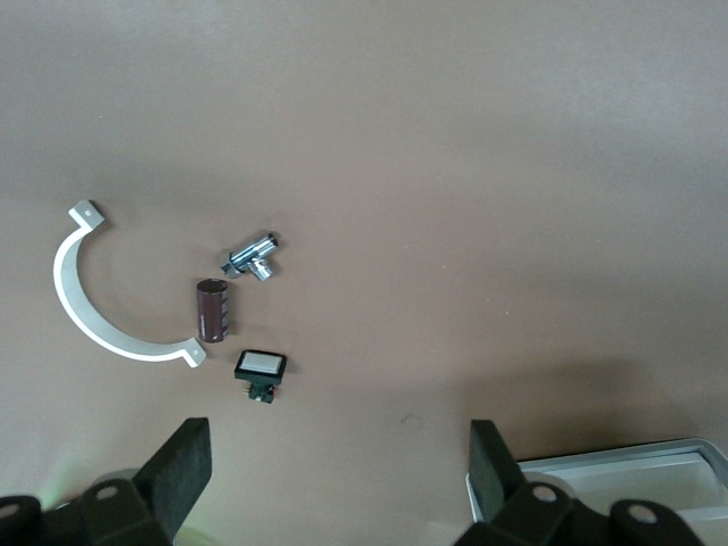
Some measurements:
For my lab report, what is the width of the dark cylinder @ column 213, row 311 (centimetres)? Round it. 3
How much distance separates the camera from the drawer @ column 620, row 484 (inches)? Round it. 20
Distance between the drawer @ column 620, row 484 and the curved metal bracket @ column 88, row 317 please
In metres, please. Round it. 0.63
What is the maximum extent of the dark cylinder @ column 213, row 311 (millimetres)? 67
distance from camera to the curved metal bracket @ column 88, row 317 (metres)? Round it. 0.47
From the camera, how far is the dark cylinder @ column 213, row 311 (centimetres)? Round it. 44
